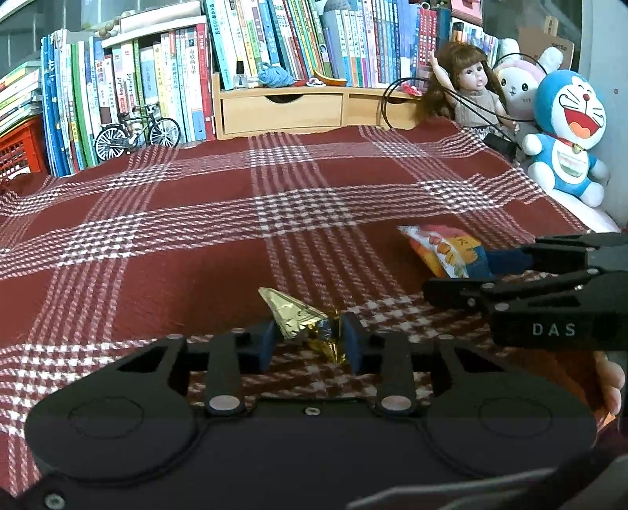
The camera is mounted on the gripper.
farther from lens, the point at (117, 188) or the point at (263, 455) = point at (117, 188)
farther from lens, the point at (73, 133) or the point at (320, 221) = point at (73, 133)
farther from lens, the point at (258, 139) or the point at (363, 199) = point at (258, 139)
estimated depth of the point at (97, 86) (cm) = 37.0
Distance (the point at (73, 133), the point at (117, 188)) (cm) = 24.6
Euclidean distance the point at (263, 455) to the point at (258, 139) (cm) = 48.8
